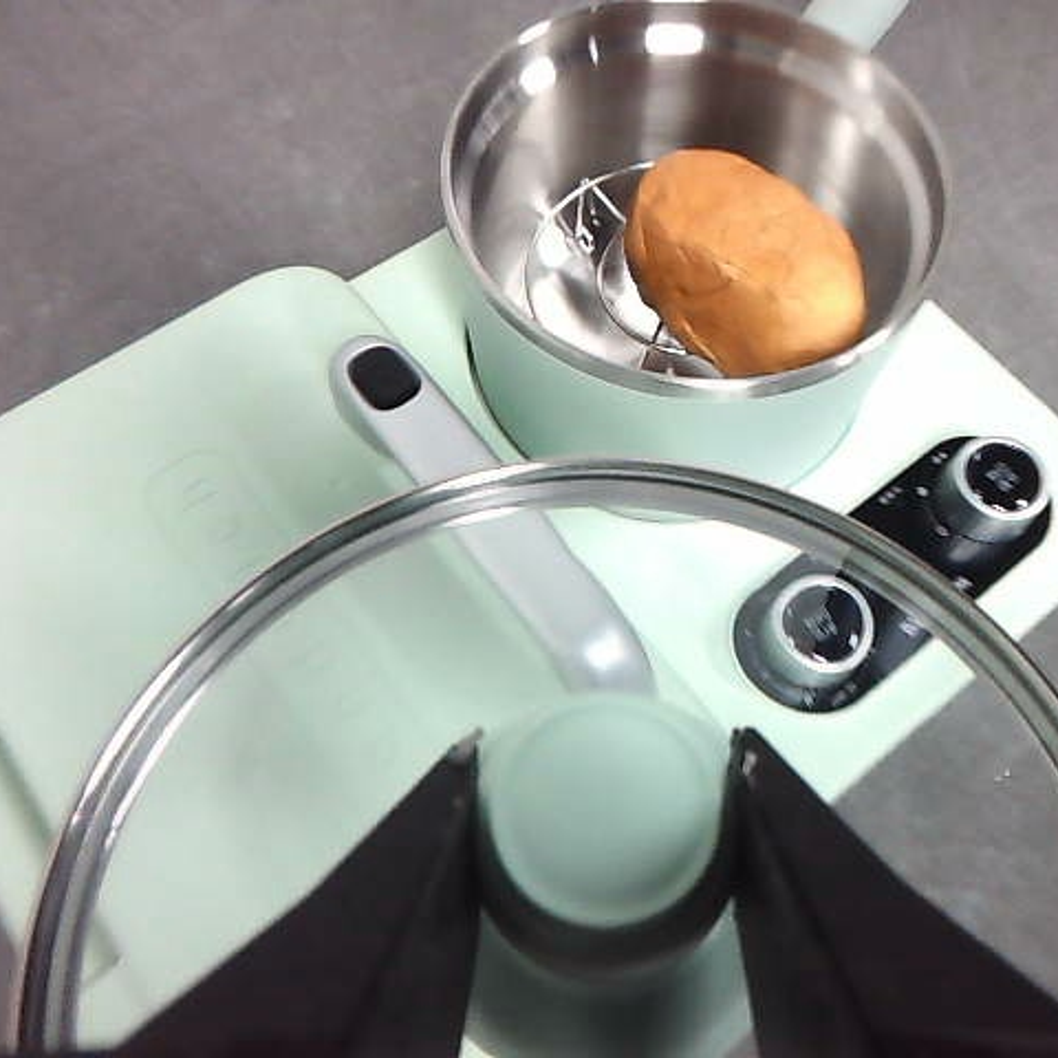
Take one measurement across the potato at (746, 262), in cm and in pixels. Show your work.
True size ≈ 5.9 cm
Endpoints: (682, 343), (803, 192)
Size in the image = √((803 − 682)² + (343 − 192)²) = 193 px
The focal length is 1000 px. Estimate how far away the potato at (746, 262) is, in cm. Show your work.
Depth = focal length × true size ÷ size in the image = 1000 × 5.9 ÷ 193 = 30.6 cm
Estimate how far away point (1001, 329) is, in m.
0.462
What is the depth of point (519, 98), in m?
0.323
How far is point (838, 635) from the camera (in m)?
0.318
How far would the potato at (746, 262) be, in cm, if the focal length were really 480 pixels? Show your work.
Depth = focal length × true size ÷ size in the image = 480 × 5.9 ÷ 193 = 14.7 cm
